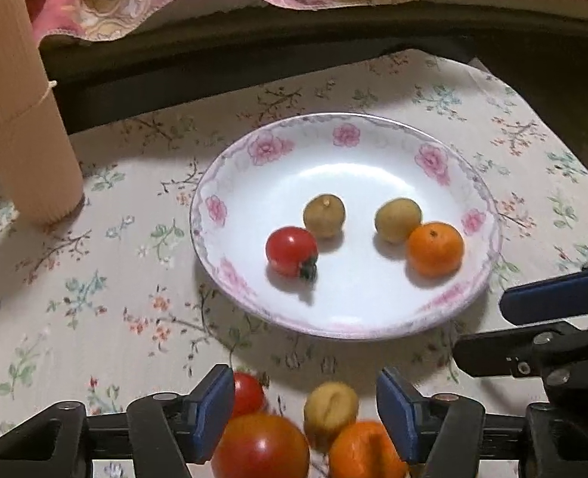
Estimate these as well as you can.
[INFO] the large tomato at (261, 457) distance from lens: 16 centimetres
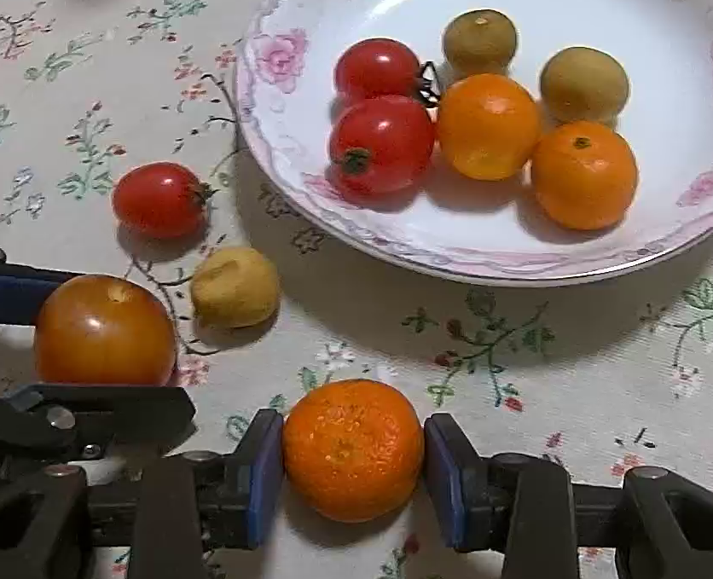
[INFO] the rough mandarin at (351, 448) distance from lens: 13 centimetres
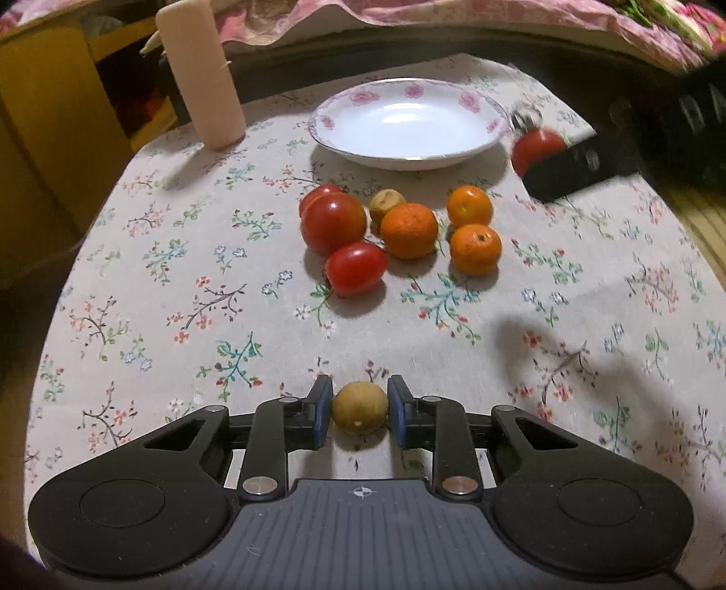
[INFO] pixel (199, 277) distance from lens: 22 centimetres
